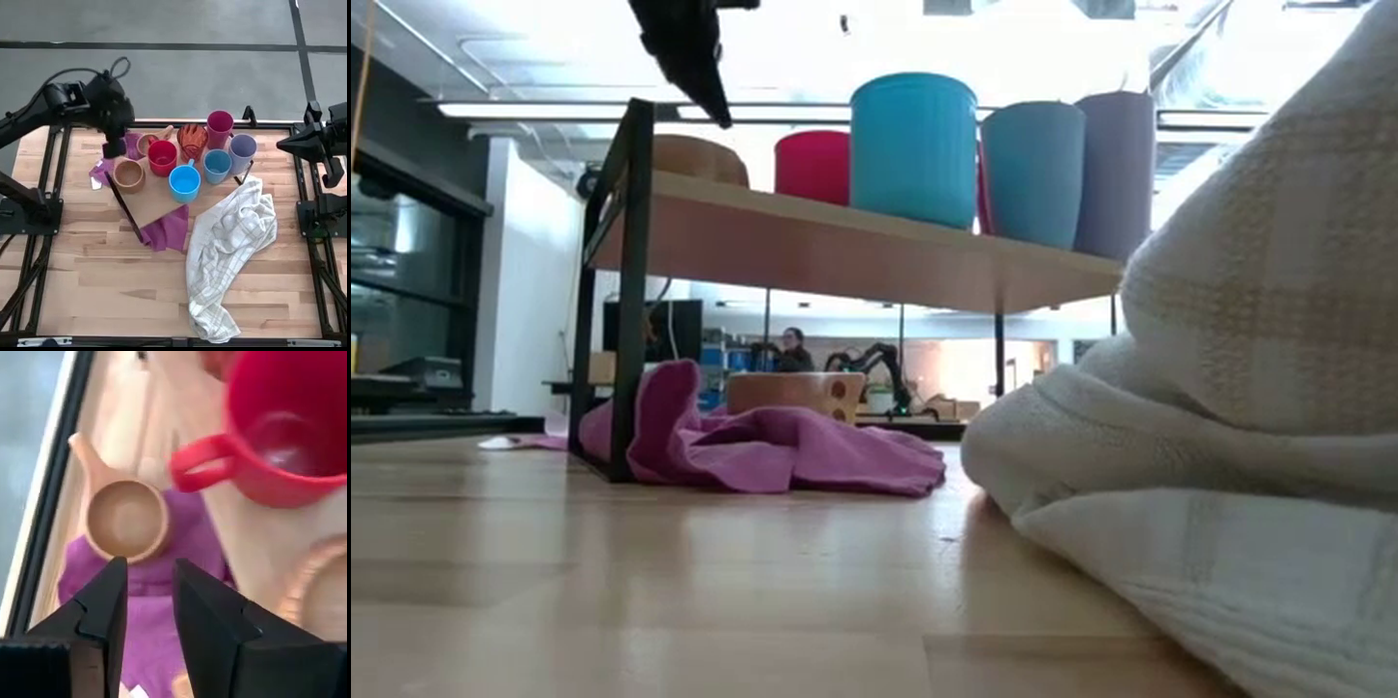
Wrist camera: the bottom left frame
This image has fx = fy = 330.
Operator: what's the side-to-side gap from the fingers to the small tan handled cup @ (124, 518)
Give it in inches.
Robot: Left 0.4 inches.
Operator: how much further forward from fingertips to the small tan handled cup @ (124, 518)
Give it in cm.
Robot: 26.6 centimetres.
